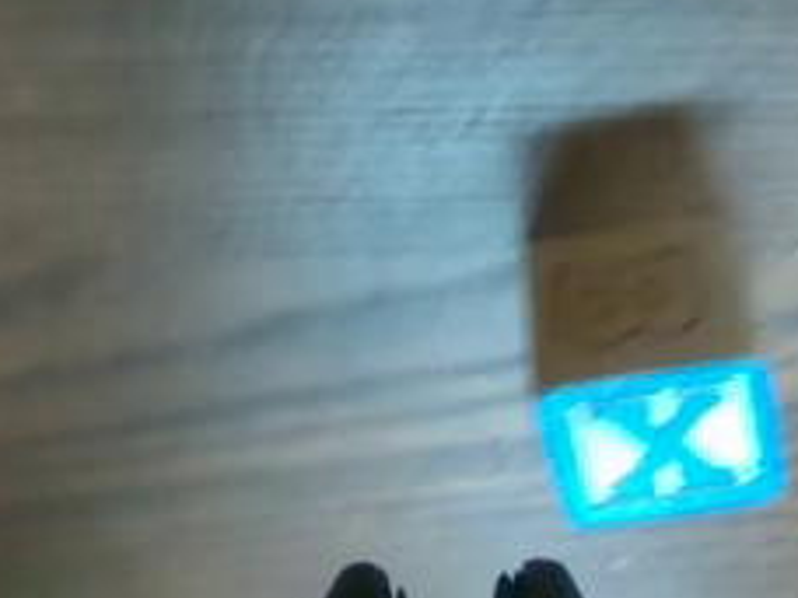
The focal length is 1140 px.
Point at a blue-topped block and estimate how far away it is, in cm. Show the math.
Location: (666, 449)
Opposite edges: (555, 461), (777, 428)
Span in pixels = sqrt((777 - 555)^2 + (461 - 428)^2) = 224 px
True span: about 2.8 cm
Depth = focal length * true span / span in pixels = 1140 * 2.8 / 224 = 14.2 cm
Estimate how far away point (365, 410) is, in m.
0.192
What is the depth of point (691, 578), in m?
0.220
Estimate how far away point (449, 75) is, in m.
0.149
